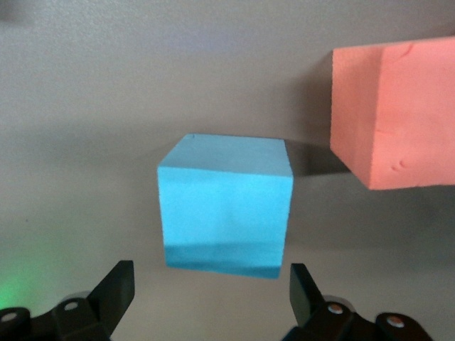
If y coordinates were measured upward from the bottom edge of the photo, which of the orange block near (x=392, y=133) or the light blue block near (x=225, y=186) would have the larger y?
A: the orange block
B: the light blue block
A
Which direction, left or right in the image, do you nudge the orange block near (x=392, y=133) to move it farther from the light blue block near (x=225, y=186)?
A: right
B: left
A
Reading the picture like a line of English text, which of the orange block near (x=392, y=133) or the light blue block near (x=225, y=186) would you reach first?
A: the orange block
B: the light blue block
B
